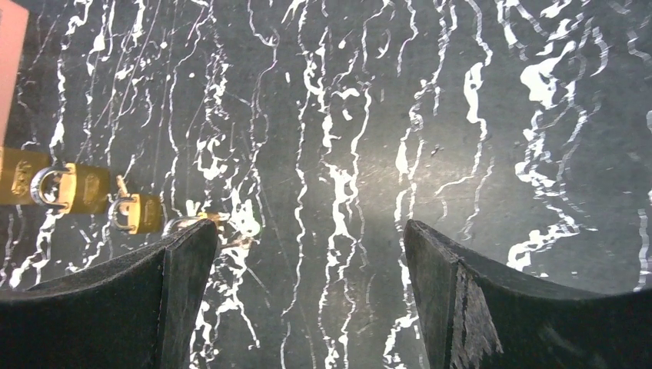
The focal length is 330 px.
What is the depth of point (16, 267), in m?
0.361
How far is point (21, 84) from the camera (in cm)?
37.6
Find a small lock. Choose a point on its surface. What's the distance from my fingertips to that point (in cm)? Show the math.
Where the fingertips would meet: at (308, 227), depth ≈ 14.9 cm
Small lock: at (84, 178), depth ≈ 31.8 cm
Forward = object depth - fingertip depth = 31.8 - 14.9 = 16.9 cm
Right of the fingertips ≈ -22.5 cm
Down from the fingertips ≈ -2.6 cm
Straight-line distance = √(forward² + right² + down²) = √(16.9² + (-22.5)² + (-2.6)²) = 28.3 cm
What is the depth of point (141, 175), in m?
0.341
